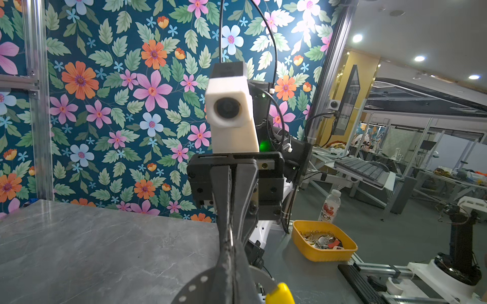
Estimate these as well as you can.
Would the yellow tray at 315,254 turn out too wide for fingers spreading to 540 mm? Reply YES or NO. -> NO
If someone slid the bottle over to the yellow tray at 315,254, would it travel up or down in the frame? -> down
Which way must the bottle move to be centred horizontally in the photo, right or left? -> left
